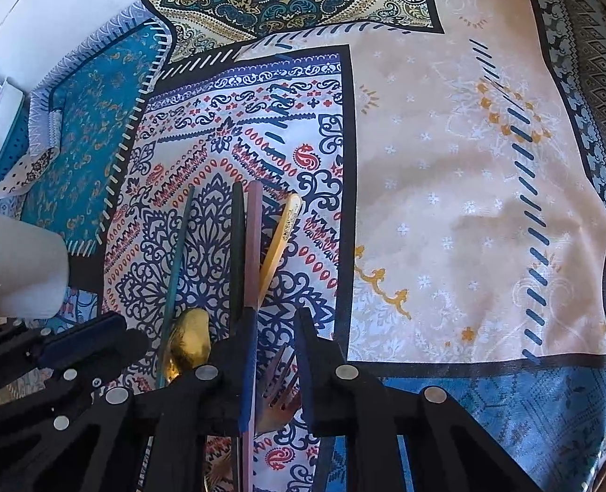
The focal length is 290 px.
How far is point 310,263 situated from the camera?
139 mm

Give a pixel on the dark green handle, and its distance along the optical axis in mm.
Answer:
(237, 241), 137 mm

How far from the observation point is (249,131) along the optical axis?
6.52 inches

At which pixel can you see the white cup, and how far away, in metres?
(22, 265), 0.140 metres

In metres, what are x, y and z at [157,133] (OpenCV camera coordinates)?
(-0.110, -0.087, 0.189)

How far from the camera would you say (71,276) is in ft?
0.611

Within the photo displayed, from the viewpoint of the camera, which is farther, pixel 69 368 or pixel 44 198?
pixel 44 198

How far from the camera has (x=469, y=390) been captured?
4.37 inches

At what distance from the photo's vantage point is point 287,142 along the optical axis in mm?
160

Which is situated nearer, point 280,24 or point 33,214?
point 280,24

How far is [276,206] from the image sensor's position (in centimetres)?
15.2

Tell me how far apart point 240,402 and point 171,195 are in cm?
14.6

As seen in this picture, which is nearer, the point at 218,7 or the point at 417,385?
the point at 417,385

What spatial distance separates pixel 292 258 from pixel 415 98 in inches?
4.64

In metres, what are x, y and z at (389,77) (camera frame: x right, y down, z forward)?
(0.057, -0.104, 0.153)

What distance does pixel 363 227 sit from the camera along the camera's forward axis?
0.137m

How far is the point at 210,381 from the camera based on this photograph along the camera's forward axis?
0.072m

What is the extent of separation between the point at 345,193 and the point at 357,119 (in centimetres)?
4.7

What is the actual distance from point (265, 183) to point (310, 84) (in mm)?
74
